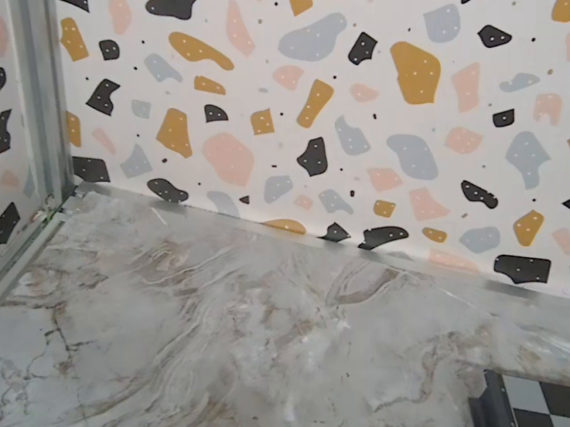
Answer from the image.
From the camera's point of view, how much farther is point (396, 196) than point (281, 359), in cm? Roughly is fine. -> Around 11 centimetres
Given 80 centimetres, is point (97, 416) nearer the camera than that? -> Yes
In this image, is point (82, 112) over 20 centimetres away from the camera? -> Yes
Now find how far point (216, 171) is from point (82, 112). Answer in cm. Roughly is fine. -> Around 16 centimetres
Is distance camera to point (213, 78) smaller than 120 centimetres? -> Yes
